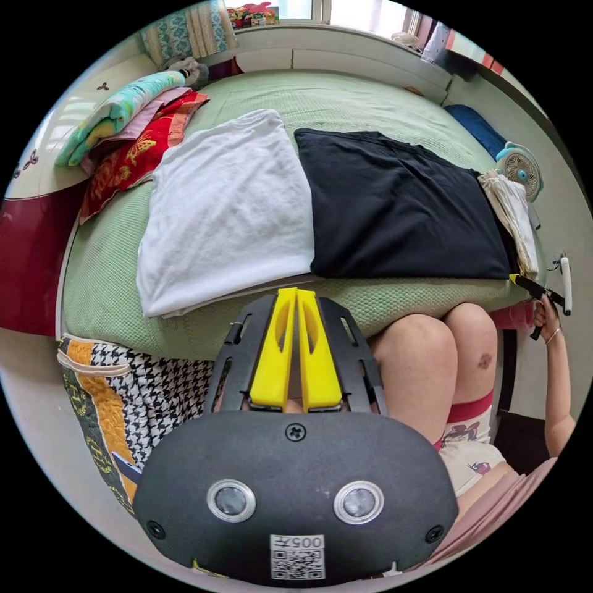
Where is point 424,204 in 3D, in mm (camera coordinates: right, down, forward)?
(276, -213, 290)

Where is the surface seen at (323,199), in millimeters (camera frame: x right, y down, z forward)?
(39, -168, 259)

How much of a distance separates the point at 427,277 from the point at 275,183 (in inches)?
12.30

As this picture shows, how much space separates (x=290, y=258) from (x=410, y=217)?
0.852ft

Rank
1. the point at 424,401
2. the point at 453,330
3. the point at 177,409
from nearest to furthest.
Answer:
1. the point at 424,401
2. the point at 453,330
3. the point at 177,409

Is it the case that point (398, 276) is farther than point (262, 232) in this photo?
Yes

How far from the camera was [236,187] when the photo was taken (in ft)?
0.721

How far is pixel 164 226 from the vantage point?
196mm

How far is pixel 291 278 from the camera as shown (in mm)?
246

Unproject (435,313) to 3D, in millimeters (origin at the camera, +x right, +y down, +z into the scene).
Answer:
(277, 26, 290)

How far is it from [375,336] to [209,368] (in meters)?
0.465

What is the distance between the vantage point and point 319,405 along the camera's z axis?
6.3cm

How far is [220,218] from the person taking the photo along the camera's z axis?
215 mm

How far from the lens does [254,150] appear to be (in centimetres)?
23.1

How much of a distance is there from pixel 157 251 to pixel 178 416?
0.388 meters

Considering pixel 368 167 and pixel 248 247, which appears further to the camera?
pixel 368 167

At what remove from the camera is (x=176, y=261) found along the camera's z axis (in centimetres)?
19.9

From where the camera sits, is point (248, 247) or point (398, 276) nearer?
point (248, 247)

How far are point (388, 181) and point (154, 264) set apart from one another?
45.3cm

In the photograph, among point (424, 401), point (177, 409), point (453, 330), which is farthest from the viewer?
point (177, 409)

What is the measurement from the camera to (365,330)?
0.954 feet

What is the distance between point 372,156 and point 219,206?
0.355 meters

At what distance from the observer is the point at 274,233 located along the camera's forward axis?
0.766 ft
